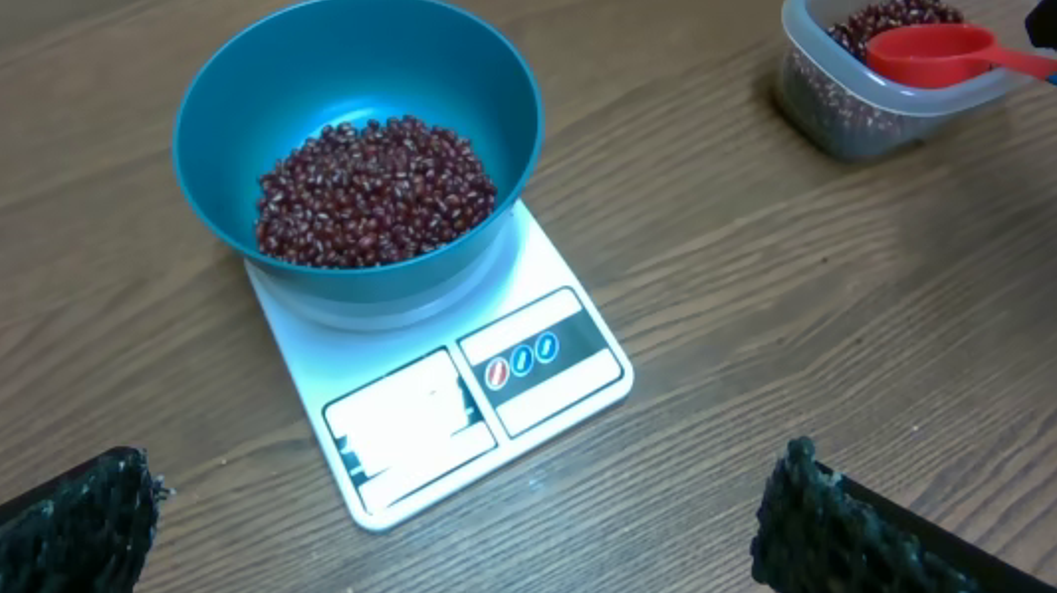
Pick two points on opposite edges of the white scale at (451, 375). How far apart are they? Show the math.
Physical size ≈ 15.2 cm
Opposite edges: (302, 402), (576, 278)
Size in the image = √((576 − 302)² + (402 − 278)²) = 301 px
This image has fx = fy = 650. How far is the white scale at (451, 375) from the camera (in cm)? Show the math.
Depth = focal length × physical size / size in the image = 650 × 15.2 / 301 = 32.8 cm
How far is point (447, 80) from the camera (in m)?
0.357
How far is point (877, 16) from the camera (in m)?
0.422
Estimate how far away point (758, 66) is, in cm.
45.4
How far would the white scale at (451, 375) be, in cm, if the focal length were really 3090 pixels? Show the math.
Depth = focal length × physical size / size in the image = 3090 × 15.2 / 301 = 156.0 cm
